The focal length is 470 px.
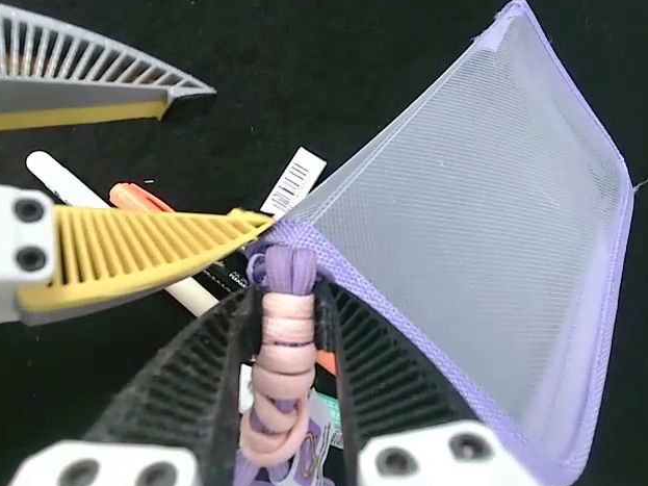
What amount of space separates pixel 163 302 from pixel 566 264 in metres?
0.218

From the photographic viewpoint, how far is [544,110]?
0.954 ft

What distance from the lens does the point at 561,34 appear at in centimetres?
31.8

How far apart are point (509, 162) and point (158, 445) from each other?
0.247 metres

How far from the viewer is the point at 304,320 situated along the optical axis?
127 mm

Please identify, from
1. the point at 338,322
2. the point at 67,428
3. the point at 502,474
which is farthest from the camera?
the point at 67,428

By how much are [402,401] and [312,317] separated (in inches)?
1.83

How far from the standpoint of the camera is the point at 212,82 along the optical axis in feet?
0.885

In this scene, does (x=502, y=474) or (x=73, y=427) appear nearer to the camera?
(x=502, y=474)

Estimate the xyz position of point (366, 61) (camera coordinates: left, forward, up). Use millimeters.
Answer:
(-26, 283, 109)

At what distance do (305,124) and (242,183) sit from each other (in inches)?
2.00

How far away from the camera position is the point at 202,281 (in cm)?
22.7

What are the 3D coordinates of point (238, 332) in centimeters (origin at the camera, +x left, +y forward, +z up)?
(2.0, 10.9, -2.1)

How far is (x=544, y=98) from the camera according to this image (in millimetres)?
293

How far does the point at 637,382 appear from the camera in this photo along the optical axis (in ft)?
0.824

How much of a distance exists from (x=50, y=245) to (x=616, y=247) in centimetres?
28.4

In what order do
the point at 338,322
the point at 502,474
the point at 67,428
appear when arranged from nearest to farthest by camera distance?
the point at 502,474
the point at 338,322
the point at 67,428

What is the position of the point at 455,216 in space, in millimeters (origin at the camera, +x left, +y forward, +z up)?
(-70, 249, 14)

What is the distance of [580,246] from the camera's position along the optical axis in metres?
0.269

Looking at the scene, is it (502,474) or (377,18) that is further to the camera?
(377,18)

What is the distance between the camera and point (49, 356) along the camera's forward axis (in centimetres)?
22.1

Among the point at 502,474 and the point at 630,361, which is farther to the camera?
the point at 630,361

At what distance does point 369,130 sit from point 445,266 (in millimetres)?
91
